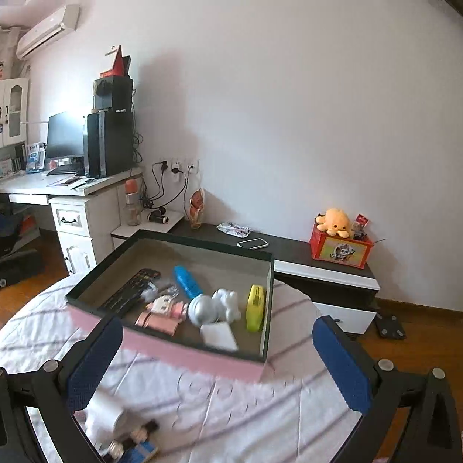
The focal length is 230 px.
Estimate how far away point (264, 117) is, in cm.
103.1
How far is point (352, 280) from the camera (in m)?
0.973
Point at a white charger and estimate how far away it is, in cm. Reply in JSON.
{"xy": [218, 334], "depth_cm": 27.9}
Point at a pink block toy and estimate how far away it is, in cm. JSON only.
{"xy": [165, 306], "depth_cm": 30.9}
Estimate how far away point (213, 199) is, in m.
1.316
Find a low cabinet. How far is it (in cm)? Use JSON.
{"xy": [324, 273], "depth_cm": 101.3}
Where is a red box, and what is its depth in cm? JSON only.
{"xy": [340, 251], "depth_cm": 105.8}
